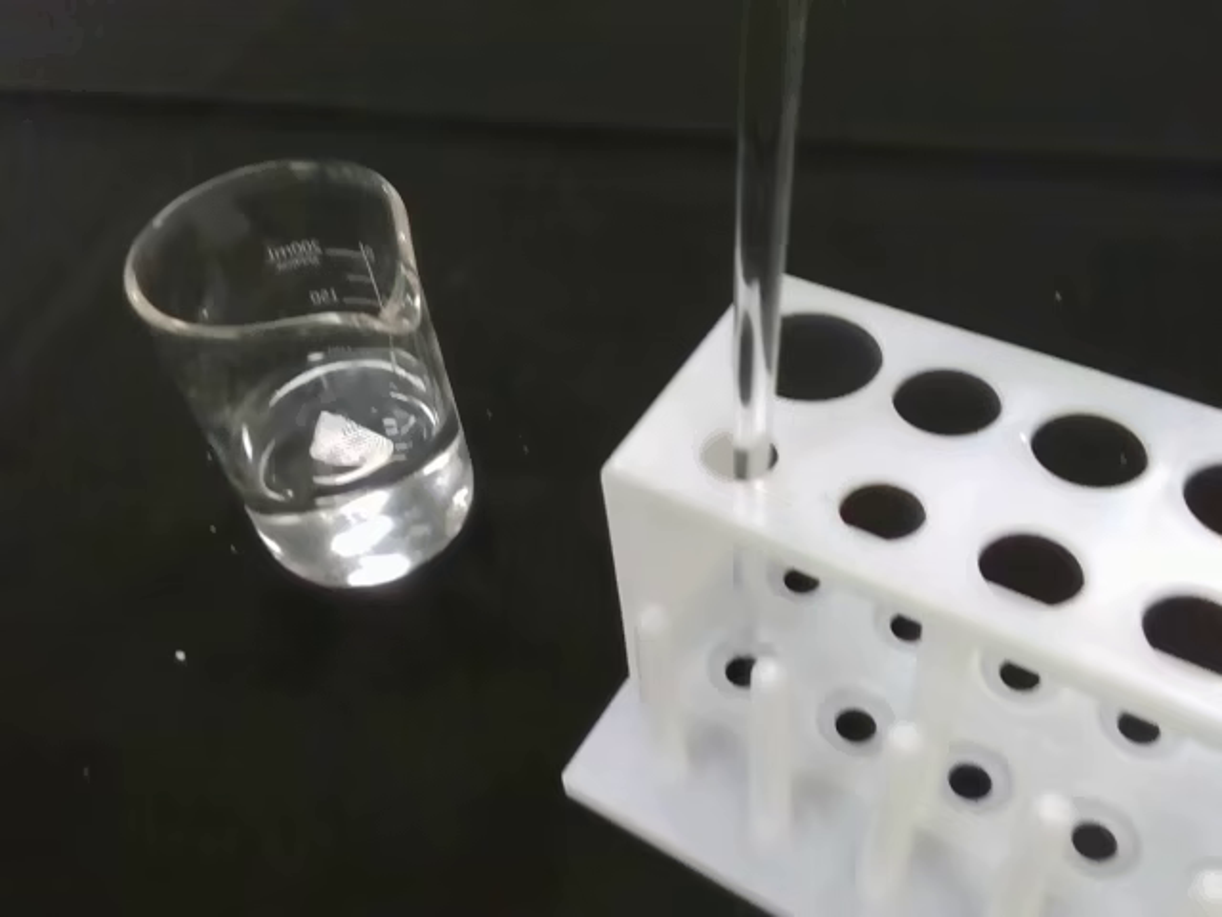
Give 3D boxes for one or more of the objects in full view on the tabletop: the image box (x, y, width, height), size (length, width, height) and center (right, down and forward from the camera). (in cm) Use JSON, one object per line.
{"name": "glass beaker", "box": [124, 160, 350, 426], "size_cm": [6.5, 6.4, 9.7], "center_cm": [-7.7, -1.8, 31.6]}

